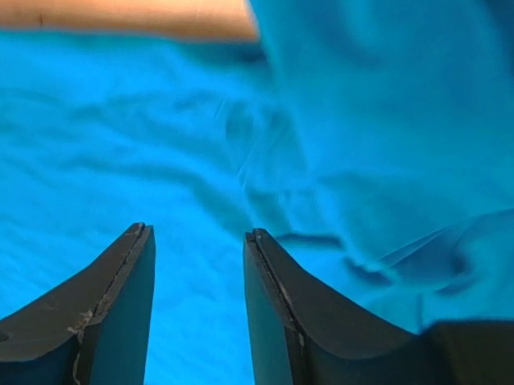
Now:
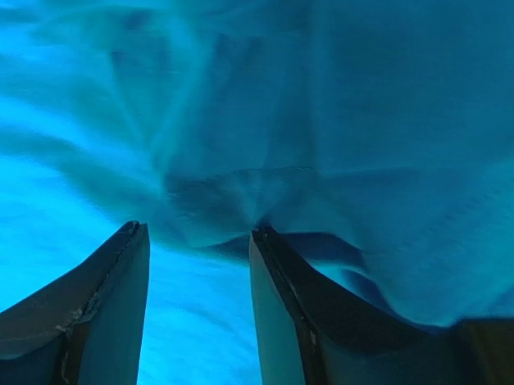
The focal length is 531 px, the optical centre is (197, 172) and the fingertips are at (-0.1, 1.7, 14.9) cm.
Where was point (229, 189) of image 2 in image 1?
[279, 202]
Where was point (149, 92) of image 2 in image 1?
[241, 143]
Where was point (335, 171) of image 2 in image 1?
[312, 179]
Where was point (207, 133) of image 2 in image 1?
[268, 167]
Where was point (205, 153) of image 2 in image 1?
[267, 178]
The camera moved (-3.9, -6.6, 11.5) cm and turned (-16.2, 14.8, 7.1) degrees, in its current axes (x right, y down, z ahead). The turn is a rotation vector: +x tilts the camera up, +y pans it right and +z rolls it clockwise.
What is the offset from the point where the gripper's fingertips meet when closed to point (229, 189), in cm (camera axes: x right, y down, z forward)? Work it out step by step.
Match in image 1: (279, 202)
Lens distortion: small
With the camera's turn undone = (279, 202) rotated by (16.2, -14.8, -7.1) degrees = (134, 48)
Shift in y = 48 − 189 = -141 px
Pixels from centre = 48 − 172 = -124 px
Depth = (focal length × move down − pixels from centre × move ahead) ÷ shift = (531 × (-6.6) − (-124) × 11.5) ÷ (-141) = (-3504.6 − (-1426)) ÷ (-141) = -2078.6 ÷ (-141) = 14.7 cm
Right of the camera = (x − centre x) × depth ÷ focal length = (229 − 197) × 14.7 ÷ 531 = 0.9 cm
Down from the camera = (y − centre y) × depth ÷ focal length = (189 − 172) × 14.7 ÷ 531 = 0.5 cm
From the fingertips = (right, down, depth) − fingertips = (0.9, 0.5, 14.7) − (-0.1, 1.7, 14.9) = (1.0, -1.2, -0.2) cm
Would closing now pinch that exact spot? maybe
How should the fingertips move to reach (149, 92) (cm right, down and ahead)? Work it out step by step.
Match in image 1: (241, 143)
Lens distortion: small
With the camera's turn undone = (241, 143) rotated by (16.2, -14.8, -7.1) degrees = (86, -13)
Shift in y = -13 − 92 = -105 px
Pixels from centre = -13 − 172 = -185 px
Depth = (focal length × move down − pixels from centre × move ahead) ÷ shift = (531 × (-6.6) − (-185) × 11.5) ÷ (-105) = (-3504.6 − (-2127.5)) ÷ (-105) = -1377.1 ÷ (-105) = 13.1 cm
Right of the camera = (x − centre x) × depth ÷ focal length = (149 − 197) × 13.1 ÷ 531 = -1.2 cm
Down from the camera = (y − centre y) × depth ÷ focal length = (92 − 172) × 13.1 ÷ 531 = -2.0 cm
From the fingertips = (right, down, depth) − fingertips = (-1.2, -2.0, 13.1) − (-0.1, 1.7, 14.9) = (-1.1, -3.7, -1.8) cm
Would closing now pinch that exact spot? no
